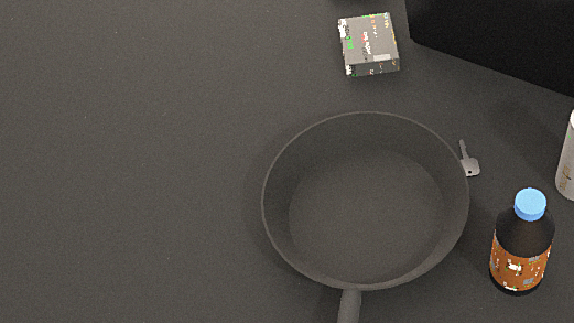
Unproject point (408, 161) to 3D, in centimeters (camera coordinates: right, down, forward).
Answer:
(14.9, 0.0, 105.4)

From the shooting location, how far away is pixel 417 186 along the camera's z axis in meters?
1.032

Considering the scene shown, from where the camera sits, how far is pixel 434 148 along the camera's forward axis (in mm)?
1026

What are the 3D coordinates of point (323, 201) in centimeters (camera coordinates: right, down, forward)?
(4.4, 4.8, 103.8)

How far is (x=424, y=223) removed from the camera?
3.293ft

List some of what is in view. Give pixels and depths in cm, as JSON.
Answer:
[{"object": "key", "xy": [468, 162], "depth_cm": 104.3}, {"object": "laptop", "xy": [556, 20], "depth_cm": 95.0}]

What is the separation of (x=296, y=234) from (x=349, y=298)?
129 mm

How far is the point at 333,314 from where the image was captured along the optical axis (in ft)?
3.149

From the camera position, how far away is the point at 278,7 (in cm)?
123.0

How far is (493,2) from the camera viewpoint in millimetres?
984

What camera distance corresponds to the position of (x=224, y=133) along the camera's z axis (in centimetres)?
111.6

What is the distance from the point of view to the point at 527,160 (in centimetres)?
103.8

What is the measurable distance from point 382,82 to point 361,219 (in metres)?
0.212
